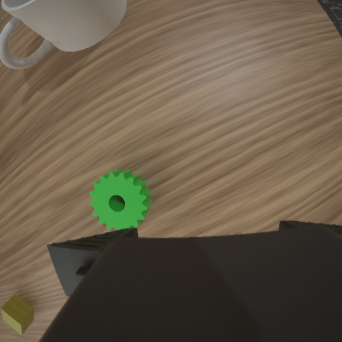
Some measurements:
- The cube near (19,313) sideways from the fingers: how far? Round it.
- left: 26cm
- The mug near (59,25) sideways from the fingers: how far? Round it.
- left: 11cm
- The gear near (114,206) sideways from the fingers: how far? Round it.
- left: 7cm
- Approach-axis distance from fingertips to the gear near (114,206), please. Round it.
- 4cm
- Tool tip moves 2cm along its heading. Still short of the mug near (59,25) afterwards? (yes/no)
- no
